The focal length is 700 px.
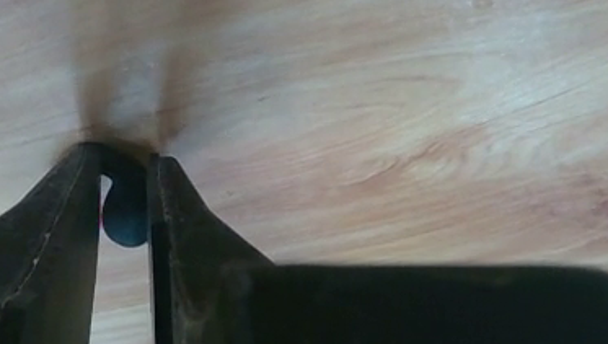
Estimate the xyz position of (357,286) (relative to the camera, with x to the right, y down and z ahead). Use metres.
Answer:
(0.002, 0.005, 0.036)

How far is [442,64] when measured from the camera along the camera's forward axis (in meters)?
0.13

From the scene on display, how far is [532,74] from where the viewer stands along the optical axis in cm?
13.8

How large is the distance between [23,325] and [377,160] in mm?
102

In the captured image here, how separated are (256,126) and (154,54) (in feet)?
0.10

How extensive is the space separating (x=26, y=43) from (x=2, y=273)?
0.06 m

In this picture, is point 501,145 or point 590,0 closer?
point 590,0

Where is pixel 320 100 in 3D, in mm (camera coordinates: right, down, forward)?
(3, -14, 140)

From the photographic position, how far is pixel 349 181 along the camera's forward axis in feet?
0.55

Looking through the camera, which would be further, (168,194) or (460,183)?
(460,183)

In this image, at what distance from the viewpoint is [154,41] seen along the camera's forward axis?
12.2cm

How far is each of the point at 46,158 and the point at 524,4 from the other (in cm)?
10.1

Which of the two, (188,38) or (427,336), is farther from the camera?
(188,38)

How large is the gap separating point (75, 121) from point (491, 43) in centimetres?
8.1

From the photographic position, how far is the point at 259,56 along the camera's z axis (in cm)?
12.8

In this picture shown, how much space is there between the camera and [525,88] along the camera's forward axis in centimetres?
14.1

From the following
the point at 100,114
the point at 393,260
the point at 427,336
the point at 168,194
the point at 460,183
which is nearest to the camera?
the point at 427,336

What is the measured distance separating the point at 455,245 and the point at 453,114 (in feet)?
0.19

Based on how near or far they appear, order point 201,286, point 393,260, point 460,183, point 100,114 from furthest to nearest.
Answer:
1. point 393,260
2. point 460,183
3. point 100,114
4. point 201,286

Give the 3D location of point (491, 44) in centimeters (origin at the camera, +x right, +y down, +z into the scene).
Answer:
(3.2, -2.3, 13.0)

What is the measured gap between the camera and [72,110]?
0.14m

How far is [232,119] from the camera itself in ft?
0.47

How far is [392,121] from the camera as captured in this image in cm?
14.7
